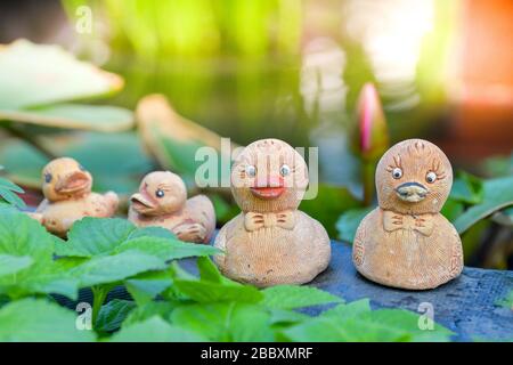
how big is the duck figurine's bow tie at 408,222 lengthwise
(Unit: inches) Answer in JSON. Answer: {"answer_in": 1.6}
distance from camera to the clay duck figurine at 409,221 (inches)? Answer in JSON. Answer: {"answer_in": 37.6}
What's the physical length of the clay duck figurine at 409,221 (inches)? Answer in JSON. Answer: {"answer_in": 4.9}
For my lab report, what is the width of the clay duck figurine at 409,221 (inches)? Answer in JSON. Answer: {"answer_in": 3.0}
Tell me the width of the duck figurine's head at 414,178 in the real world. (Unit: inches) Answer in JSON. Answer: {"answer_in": 2.5}
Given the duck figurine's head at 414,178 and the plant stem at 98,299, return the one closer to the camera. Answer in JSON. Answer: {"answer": "plant stem"}
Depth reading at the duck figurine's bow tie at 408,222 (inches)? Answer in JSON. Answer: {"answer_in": 37.6}
